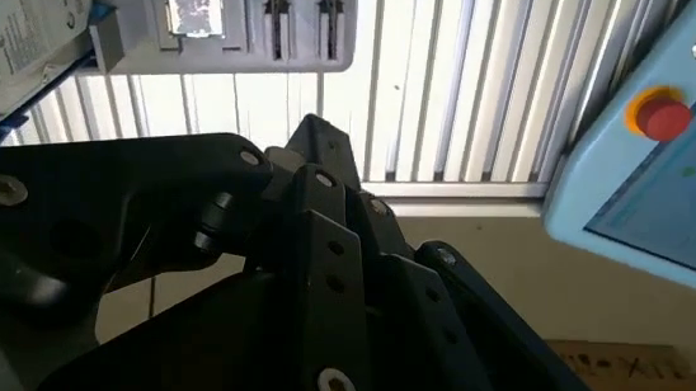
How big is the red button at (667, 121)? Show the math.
Physical size ≈ 3.0 cm
Edge pixels: (647, 102), (680, 134)
Size in the image = sqrt((680 - 647)^2 + (134 - 102)^2) = 46 px
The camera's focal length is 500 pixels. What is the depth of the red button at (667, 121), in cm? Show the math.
Distance = focal length * physical size / size in the image = 500 * 3.0 / 46 = 32.6 cm
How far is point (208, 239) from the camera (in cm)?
10.9
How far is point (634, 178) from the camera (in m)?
0.376
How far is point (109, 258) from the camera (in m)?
0.071
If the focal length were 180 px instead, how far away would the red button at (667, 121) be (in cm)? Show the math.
Distance = focal length * physical size / size in the image = 180 * 3.0 / 46 = 11.7 cm
